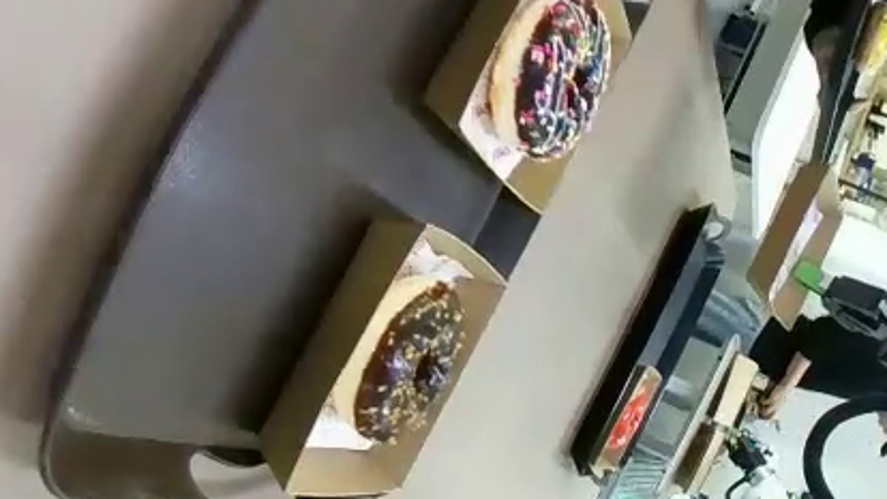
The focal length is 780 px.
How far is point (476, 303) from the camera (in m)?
0.453
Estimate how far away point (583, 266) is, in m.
0.692
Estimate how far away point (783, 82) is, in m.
1.607
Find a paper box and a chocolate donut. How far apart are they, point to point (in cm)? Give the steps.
Paper box: pixel (337, 330), depth ≈ 34.6 cm
Chocolate donut: pixel (551, 63), depth ≈ 39.9 cm
Gap in the image plane ≈ 16.8 cm
Depth gap = 39.9 - 34.6 = 5.3 cm
Straight-line distance = √(gap in the image plane² + depth gap²) = √(16.8² + 5.3²) = 17.6 cm
